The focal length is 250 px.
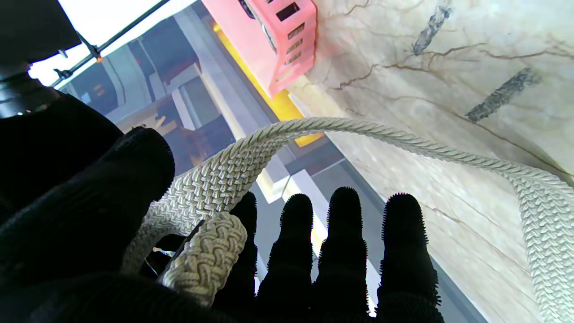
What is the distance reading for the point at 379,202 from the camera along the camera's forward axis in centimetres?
44.7

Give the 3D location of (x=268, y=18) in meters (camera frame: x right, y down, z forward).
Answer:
(-0.012, -0.151, 0.243)

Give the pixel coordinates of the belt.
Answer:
(358,130)

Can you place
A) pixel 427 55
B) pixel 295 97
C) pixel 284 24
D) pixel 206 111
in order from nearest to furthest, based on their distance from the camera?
pixel 427 55 → pixel 284 24 → pixel 295 97 → pixel 206 111

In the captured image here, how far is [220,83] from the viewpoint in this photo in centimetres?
70.9

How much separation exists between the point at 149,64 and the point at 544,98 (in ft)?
3.23

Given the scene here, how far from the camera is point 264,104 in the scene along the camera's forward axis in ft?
2.04

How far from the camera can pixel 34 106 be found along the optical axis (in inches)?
2.96

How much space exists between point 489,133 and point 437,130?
1.77 inches

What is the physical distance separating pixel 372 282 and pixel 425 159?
0.24 meters

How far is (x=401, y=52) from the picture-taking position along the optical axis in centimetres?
17.8

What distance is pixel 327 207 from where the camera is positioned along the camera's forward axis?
1.513ft

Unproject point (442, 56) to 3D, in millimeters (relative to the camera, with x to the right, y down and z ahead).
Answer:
(98, -69, 148)

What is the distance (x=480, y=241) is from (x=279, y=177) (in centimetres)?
34.2

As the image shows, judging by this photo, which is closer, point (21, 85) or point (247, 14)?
point (21, 85)

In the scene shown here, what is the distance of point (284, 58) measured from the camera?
283 mm

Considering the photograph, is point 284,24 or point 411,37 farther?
point 284,24

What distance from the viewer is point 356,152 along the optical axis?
42.3cm
